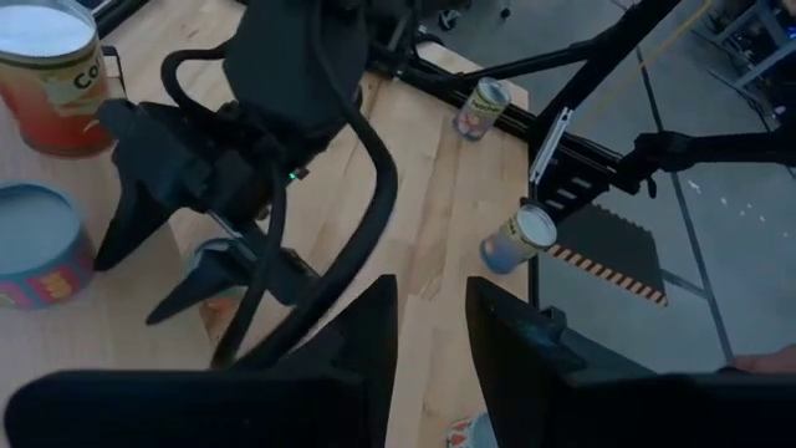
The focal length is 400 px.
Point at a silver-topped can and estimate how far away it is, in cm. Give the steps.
Position in the image: (526, 234)
Edge pixels: (483, 261), (549, 218)
Apparent size = sqrt((549 - 483)^2 + (261 - 218)^2) = 79 px
Actual size ≈ 11.8 cm
Distance from the camera = focal length * actual size / apparent size = 400 * 11.8 / 79 = 59.7 cm
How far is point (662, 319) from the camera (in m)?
2.203
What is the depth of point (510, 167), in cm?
79.2
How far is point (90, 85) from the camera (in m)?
0.282
